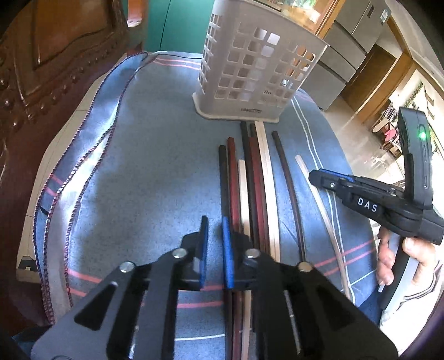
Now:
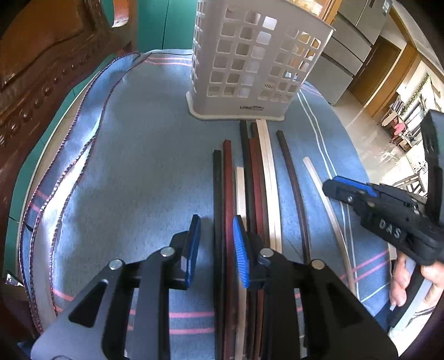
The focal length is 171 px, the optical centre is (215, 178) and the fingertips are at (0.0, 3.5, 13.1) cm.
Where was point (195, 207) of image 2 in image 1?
[206, 192]
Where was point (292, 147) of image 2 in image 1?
[286, 146]
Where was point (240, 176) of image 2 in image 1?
[242, 168]
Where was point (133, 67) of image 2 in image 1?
[143, 66]
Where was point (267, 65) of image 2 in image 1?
[267, 74]
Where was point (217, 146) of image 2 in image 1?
[222, 142]
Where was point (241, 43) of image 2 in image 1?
[248, 55]
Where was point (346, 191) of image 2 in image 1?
[329, 179]
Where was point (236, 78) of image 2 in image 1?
[240, 84]
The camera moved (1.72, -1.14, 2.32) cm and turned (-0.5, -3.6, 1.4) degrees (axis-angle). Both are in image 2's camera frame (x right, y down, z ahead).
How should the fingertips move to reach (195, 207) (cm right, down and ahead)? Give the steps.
In image 1: (206, 192)
Lens distortion: small
Without the rotation = (206, 192) rotated by (0.5, 3.6, -1.4) degrees = (217, 191)
Disparity in x = 217 - 195 = 22 px
Pixels from centre = 217 - 215 = 2 px
Depth = (focal length * move right - pixels from centre * move ahead) / disparity = (171 * 1.72 - 2 * 2.32) / 22 = (294.12 - 4.64) / 22 = 289.48 / 22 = 13.2 cm
Right of the camera = (x - centre x) * depth / focal length = (195 - 215) * 13.2 / 171 = -1.5 cm
Down from the camera = (y - centre y) * depth / focal length = (207 - 178) * 13.2 / 171 = 2.2 cm
Offset = (right, down, depth) - fingertips = (-1.5, 2.2, 13.2) - (0.0, 3.5, 13.1) = (-1.5, -1.3, 0.1) cm
Between the fingers? maybe
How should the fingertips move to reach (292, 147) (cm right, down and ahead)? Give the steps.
In image 1: (286, 146)
Lens distortion: small
Without the rotation = (286, 146) rotated by (0.5, 3.6, -1.4) degrees = (298, 142)
Disparity in x = 298 - 292 = 6 px, too small to triangulate
Estimated depth ~ 19.4 cm
Right of the camera ~ 9.6 cm
Down from the camera ~ -3.9 cm
Offset = (right, down, depth) - fingertips = (9.6, -3.9, 19.4) - (0.0, 3.5, 13.1) = (9.6, -7.4, 6.3) cm
Between the fingers? no
